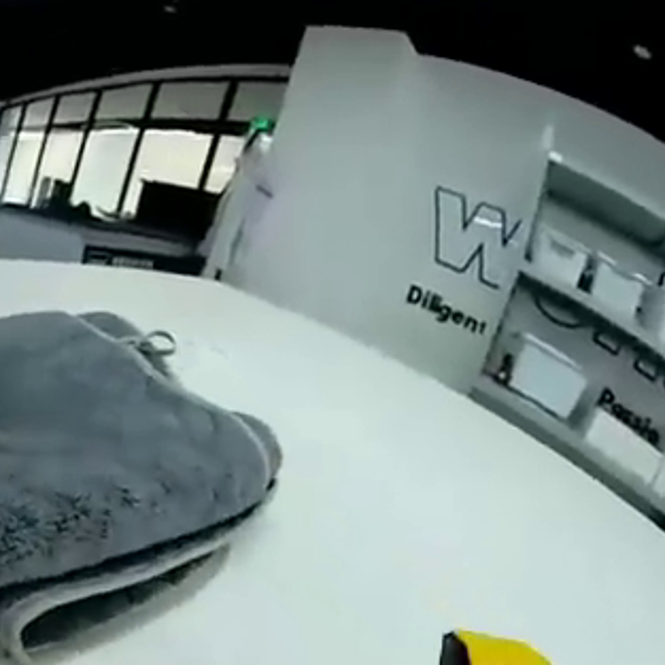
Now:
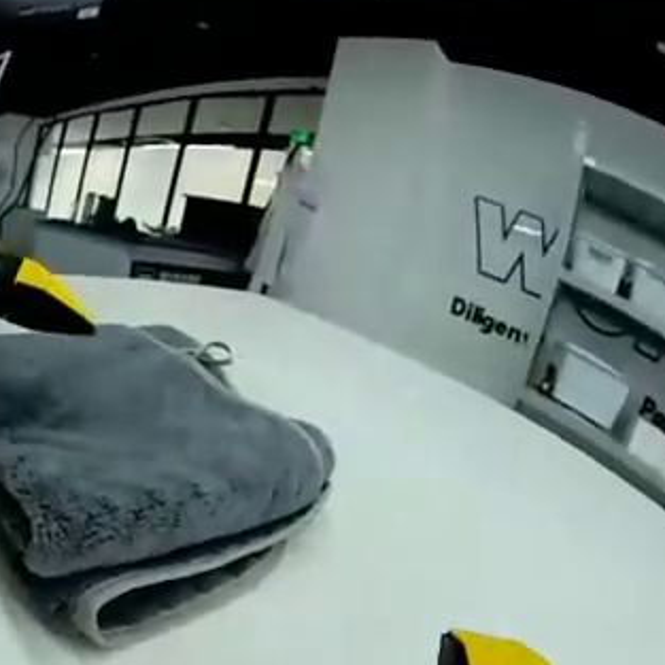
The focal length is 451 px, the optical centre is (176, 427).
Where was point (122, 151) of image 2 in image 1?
[80, 135]
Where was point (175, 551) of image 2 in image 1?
[104, 562]
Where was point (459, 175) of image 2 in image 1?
[421, 165]
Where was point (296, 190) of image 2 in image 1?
[253, 176]
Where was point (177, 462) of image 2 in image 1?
[109, 463]
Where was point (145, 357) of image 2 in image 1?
[83, 348]
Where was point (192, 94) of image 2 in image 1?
[154, 78]
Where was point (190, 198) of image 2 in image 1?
[146, 183]
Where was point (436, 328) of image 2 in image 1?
[391, 316]
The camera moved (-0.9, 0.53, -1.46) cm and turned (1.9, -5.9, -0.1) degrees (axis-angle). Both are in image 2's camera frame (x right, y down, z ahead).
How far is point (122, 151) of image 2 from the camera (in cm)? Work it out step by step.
Same point in image 1: (80, 135)
Lens distortion: too large to triangulate
Depth by eye ~ 474.9 cm
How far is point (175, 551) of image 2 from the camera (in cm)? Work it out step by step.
Same point in image 1: (104, 562)
Lens distortion: small
Without the rotation = (104, 562) rotated by (-1.9, 5.9, 0.1) degrees = (150, 577)
Shift in y = 577 - 551 = 26 px
Pixels from centre = 577 - 427 = 150 px
Depth = (focal length * move down - pixels from centre * move ahead) / shift = (451 * 0.53 - 150 * (-1.46)) / 26 = (239.03 - (-219)) / 26 = 458.03 / 26 = 17.6 cm
